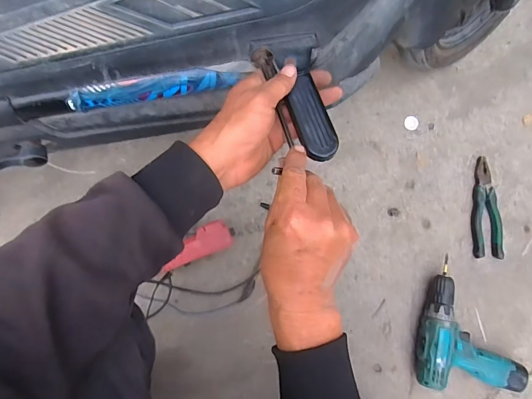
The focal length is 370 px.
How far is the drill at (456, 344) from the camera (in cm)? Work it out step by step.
Opposite edges: (442, 266), (526, 387)
Actual size parallel to the image plane: about 25.9 cm
Apparent size = sqrt((526 - 442)^2 + (387 - 266)^2) = 147 px
Distance = focal length * actual size / apparent size = 370 * 25.9 / 147 = 65.2 cm
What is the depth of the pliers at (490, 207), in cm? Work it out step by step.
Opposite edges: (479, 156), (484, 256)
Actual size parallel to the image plane: about 19.4 cm
Apparent size = sqrt((484 - 479)^2 + (256 - 156)^2) = 100 px
Distance = focal length * actual size / apparent size = 370 * 19.4 / 100 = 71.8 cm
